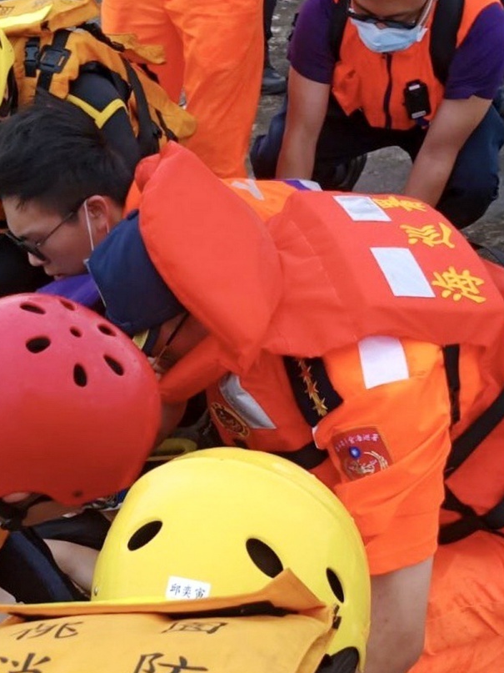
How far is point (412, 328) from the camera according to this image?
2.26 m

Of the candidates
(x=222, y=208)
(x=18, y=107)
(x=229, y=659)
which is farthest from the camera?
(x=18, y=107)

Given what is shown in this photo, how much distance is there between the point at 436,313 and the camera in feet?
7.45

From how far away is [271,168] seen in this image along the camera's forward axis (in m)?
4.64

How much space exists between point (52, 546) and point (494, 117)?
8.02 ft

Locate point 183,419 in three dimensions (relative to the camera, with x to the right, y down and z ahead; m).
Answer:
(-0.19, 0.23, 3.19)

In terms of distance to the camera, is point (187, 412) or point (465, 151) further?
point (465, 151)

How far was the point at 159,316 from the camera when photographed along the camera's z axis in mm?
2326

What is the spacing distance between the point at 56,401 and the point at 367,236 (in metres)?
0.81

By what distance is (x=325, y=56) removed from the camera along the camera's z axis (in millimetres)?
4152

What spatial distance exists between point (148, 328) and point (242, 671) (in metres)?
1.10

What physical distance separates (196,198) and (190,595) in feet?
2.86

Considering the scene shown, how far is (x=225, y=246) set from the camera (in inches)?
88.8

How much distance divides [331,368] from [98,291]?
1.93ft

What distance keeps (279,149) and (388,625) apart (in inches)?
101

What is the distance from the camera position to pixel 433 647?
2.73 metres

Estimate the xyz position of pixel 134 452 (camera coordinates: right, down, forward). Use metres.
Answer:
(-0.22, 0.21, 2.10)

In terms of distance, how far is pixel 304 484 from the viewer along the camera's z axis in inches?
80.5

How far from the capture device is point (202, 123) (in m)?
4.29

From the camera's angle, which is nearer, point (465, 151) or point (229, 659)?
point (229, 659)

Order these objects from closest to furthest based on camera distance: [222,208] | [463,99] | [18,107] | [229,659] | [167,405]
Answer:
[229,659]
[222,208]
[167,405]
[18,107]
[463,99]

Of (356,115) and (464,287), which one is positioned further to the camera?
(356,115)

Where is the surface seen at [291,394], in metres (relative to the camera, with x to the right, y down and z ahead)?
(0.09, 0.12, 2.43)
